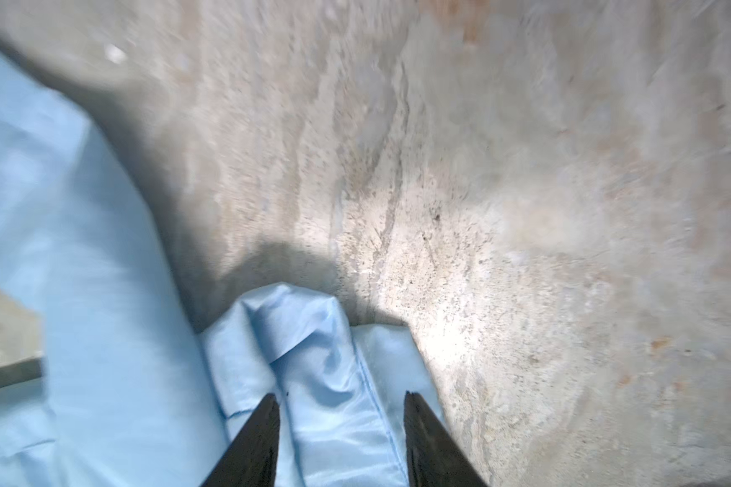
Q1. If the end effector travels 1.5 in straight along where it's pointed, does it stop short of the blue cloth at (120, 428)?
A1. no

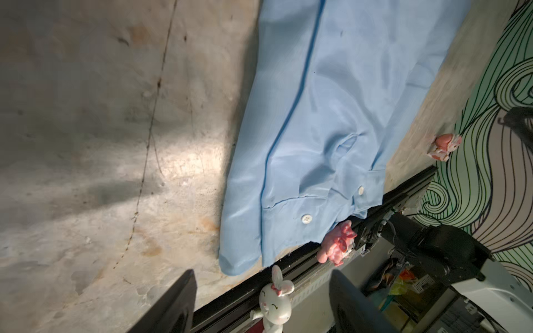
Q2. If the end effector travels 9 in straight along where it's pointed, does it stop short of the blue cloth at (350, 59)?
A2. no

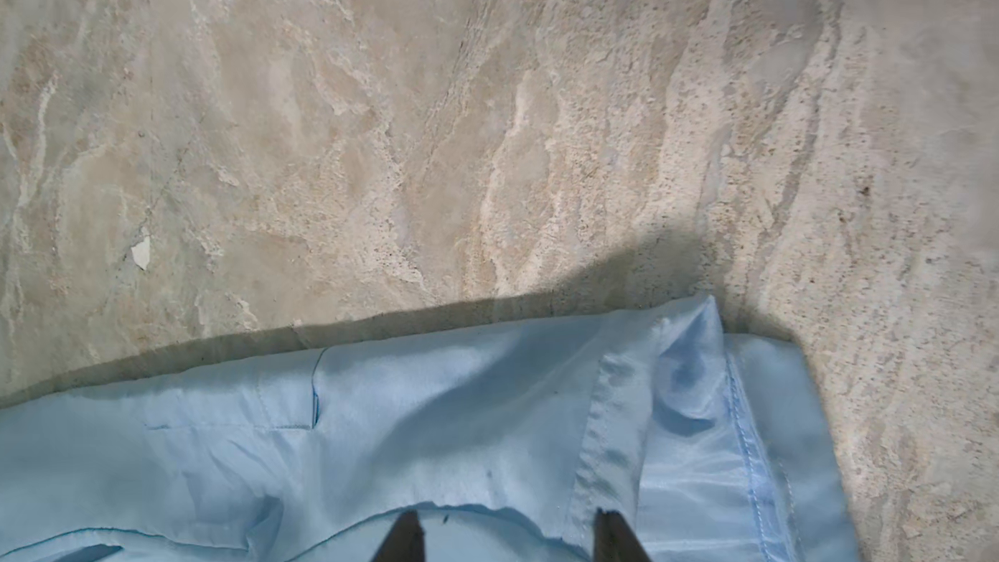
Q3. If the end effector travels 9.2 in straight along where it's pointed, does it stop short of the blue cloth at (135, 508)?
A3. no

